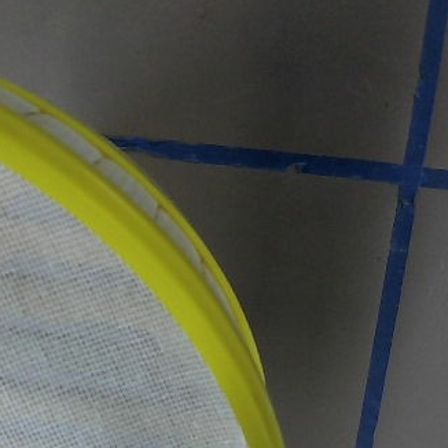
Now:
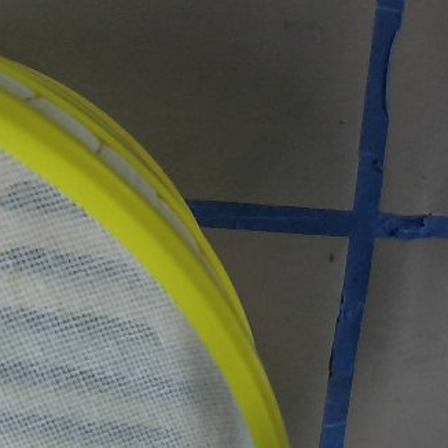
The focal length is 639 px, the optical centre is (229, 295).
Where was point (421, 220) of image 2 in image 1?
hidden
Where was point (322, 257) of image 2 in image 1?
out of view
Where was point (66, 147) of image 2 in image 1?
moved
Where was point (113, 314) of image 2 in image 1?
moved
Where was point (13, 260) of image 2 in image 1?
moved
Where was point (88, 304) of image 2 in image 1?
moved
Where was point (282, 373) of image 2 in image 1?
out of view
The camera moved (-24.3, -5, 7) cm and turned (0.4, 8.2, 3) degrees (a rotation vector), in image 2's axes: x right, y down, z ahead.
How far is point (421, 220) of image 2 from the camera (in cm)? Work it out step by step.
Same point in image 1: hidden, so can't triangulate
Depth by eye ≈ 24.4 cm
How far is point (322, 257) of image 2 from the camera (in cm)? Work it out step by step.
Same point in image 1: out of view, so can't triangulate
Depth by eye ≈ 24.4 cm
